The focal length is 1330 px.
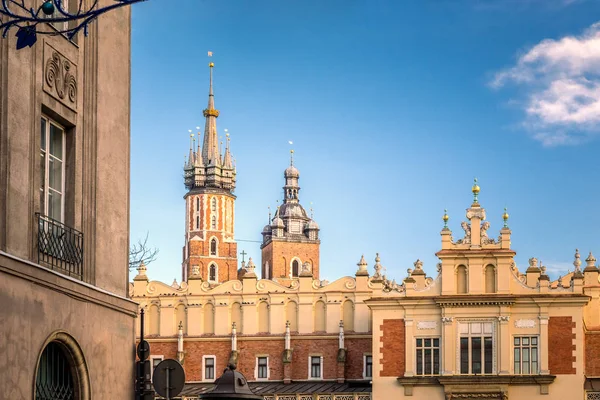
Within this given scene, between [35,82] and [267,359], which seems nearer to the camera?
[35,82]

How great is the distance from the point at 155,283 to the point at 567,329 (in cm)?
2315

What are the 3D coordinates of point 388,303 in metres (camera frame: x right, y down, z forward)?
(4.28, 5.00, 64.50)

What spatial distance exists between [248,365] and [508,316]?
15.2 meters

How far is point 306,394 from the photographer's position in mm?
66438

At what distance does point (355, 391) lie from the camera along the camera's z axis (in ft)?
217

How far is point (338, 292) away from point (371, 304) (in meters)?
6.41

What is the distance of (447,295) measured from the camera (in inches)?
2511

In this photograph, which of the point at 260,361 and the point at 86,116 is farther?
the point at 260,361

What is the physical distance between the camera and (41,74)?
61.1 feet

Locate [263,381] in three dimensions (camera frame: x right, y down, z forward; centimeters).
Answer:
(-193, 961, 7062)

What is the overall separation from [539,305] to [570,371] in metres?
3.50

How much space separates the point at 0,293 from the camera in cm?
1659

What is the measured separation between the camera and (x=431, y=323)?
64.3 m

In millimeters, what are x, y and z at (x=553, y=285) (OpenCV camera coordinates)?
(13299, 4486, 70000)

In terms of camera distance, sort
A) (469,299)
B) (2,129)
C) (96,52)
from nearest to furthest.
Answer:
(2,129), (96,52), (469,299)

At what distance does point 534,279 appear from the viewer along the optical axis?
2522 inches

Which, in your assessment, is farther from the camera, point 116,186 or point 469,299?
point 469,299

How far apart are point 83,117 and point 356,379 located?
51.1m

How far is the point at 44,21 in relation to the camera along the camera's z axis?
12.9 m

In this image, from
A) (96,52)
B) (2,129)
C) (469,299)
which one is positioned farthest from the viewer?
(469,299)

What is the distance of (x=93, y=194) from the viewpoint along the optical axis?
794 inches

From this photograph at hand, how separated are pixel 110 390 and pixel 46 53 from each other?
5214 mm
